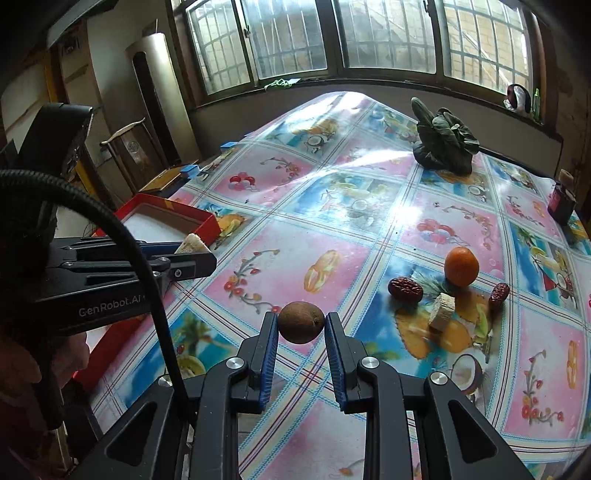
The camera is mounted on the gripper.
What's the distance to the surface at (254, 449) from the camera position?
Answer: Roughly 4.5 inches
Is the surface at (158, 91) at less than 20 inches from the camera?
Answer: Nope
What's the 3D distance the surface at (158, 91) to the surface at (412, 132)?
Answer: Roughly 73.4 inches
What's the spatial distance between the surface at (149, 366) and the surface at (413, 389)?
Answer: Roughly 8.4 inches
